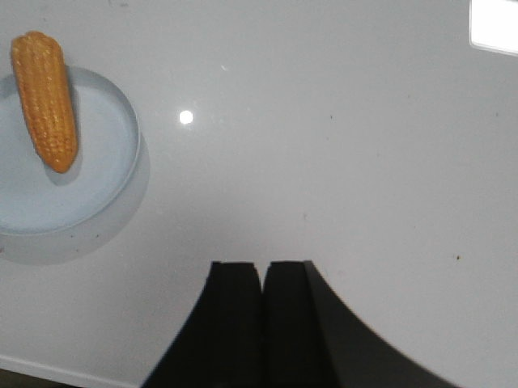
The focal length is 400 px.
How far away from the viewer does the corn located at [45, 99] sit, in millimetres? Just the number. 378
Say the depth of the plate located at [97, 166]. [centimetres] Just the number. 40.5
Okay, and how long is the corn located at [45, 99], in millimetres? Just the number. 140
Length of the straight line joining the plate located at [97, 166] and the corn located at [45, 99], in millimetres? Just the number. 78
